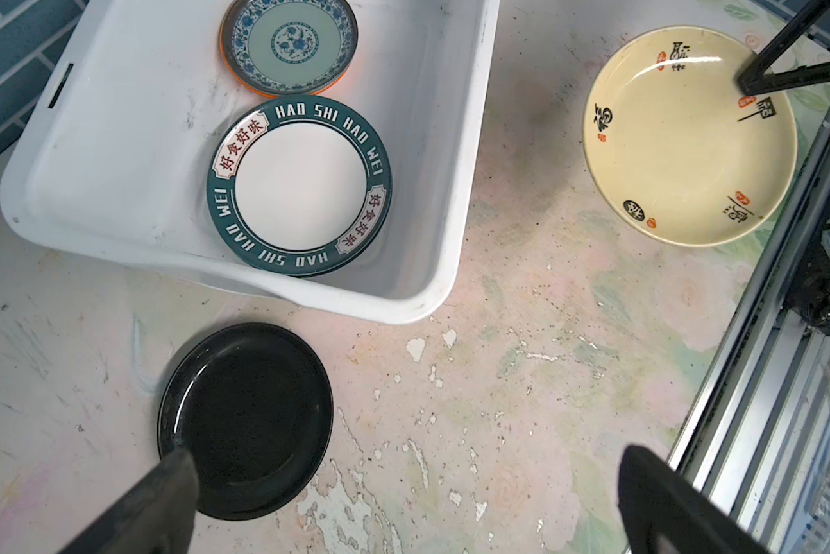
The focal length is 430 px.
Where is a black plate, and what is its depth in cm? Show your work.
Location: (248, 392)
Endpoints: (197, 345), (298, 492)
Size in the image = √((298 - 197)² + (492 - 345)²) = 178 px
Physical size ≈ 15.0 cm
Distance from the camera = focal length × physical size / size in the image = 430 × 15.0 / 178 = 36.2 cm
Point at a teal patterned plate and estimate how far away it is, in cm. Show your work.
Location: (290, 25)
Endpoints: (219, 36), (357, 36)
Size in the image = 357 - 219 = 138 px
Physical size ≈ 15.0 cm
Distance from the camera = focal length × physical size / size in the image = 430 × 15.0 / 138 = 46.7 cm
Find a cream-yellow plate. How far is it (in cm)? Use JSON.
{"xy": [688, 148], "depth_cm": 32.2}
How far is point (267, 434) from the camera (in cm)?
38.4
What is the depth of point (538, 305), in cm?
44.3
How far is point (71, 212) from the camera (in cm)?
31.8
